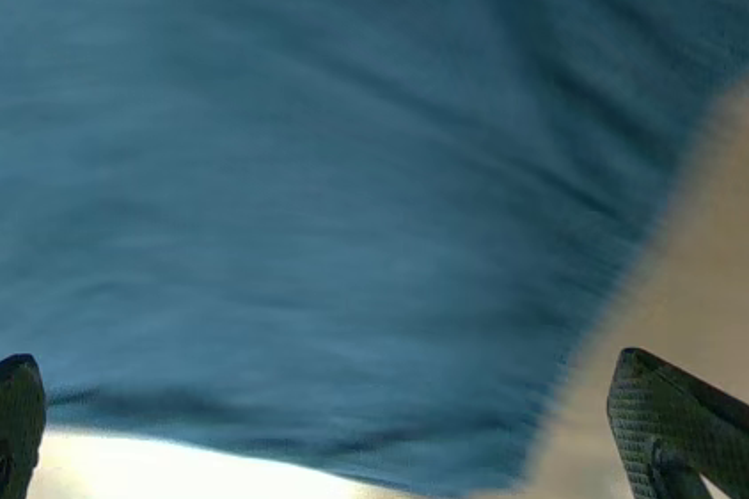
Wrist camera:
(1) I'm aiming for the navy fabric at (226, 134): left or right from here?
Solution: My answer: left.
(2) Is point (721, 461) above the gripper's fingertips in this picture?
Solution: No.
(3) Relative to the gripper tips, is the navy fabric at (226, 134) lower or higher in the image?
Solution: In the image, the navy fabric at (226, 134) appears higher than the gripper tips.
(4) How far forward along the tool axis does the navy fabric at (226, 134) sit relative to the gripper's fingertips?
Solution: Something like 14.7cm.
